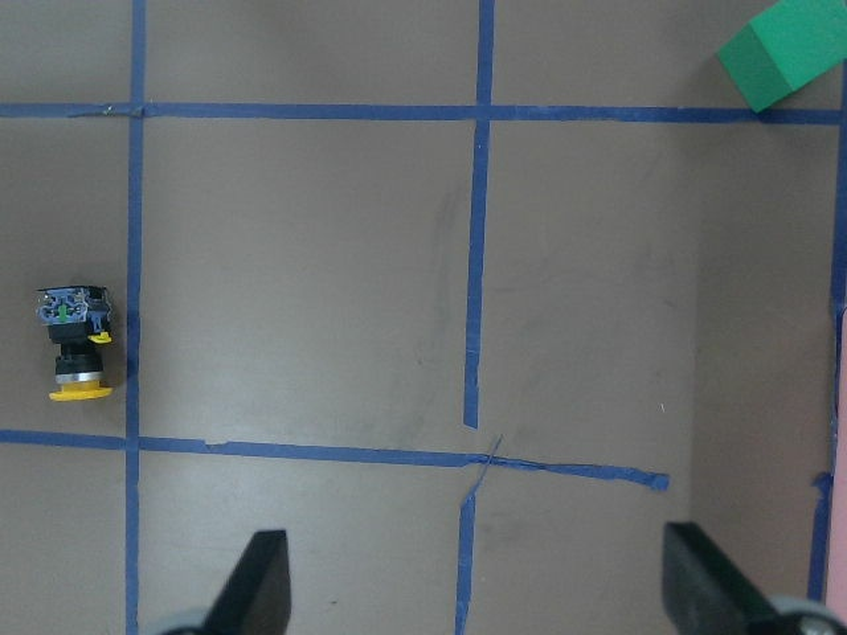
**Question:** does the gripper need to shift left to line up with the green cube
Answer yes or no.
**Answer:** No

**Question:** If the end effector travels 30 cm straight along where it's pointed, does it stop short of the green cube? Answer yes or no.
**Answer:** No

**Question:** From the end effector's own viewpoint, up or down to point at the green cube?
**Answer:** Up

